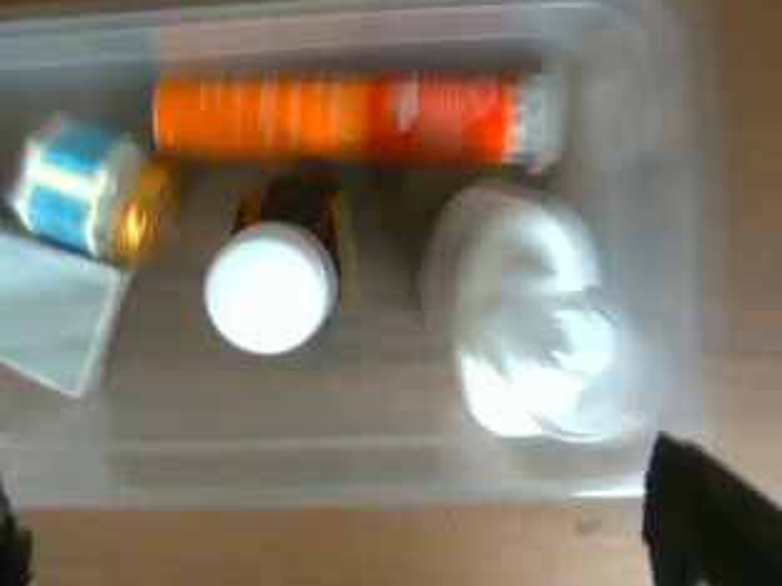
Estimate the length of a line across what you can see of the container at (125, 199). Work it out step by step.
Physical size ≈ 19.2 cm
Edge pixels: (119, 14), (135, 505)
Apparent size = sqrt((135 - 119)^2 + (505 - 14)^2) = 491 px
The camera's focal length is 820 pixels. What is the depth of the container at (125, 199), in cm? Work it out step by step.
Depth = focal length * physical size / apparent size = 820 * 19.2 / 491 = 32.1 cm
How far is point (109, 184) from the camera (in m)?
0.272
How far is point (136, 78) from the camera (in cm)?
31.0
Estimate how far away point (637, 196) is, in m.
0.296
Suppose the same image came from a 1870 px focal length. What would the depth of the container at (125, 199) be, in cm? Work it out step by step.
Depth = focal length * physical size / apparent size = 1870 * 19.2 / 491 = 73.1 cm
